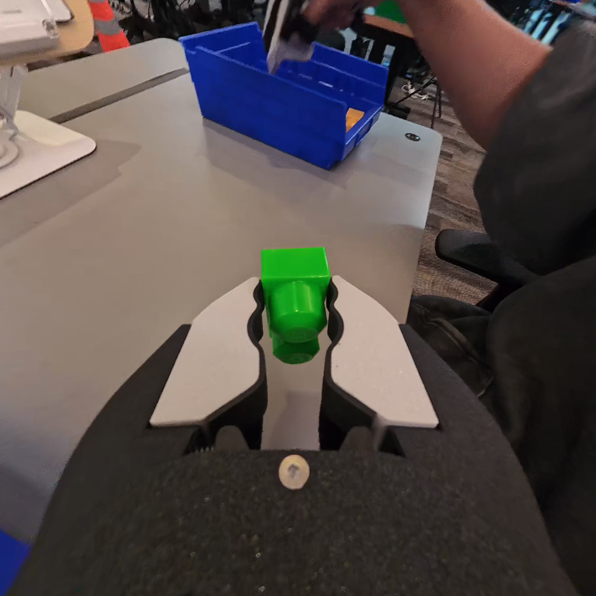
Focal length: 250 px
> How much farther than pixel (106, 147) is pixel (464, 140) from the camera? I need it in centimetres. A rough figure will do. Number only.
193
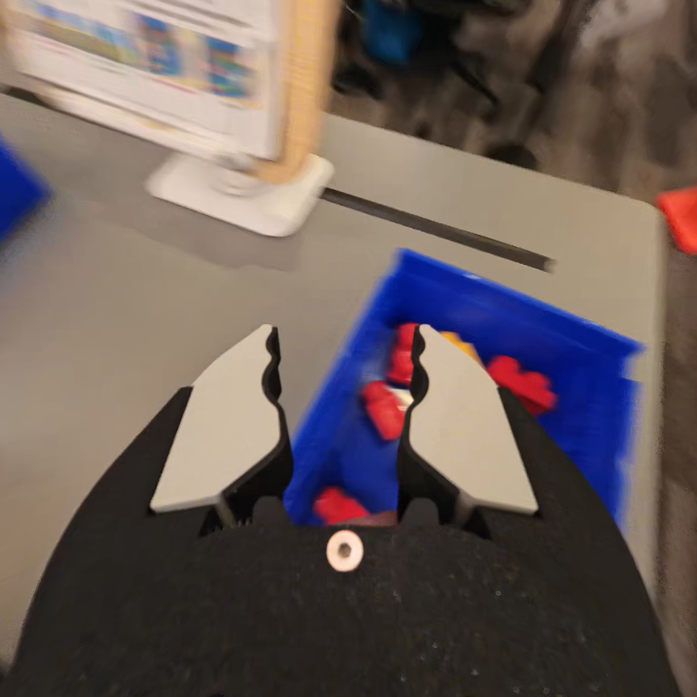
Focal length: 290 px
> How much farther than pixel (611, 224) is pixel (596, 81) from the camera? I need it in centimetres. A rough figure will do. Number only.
126
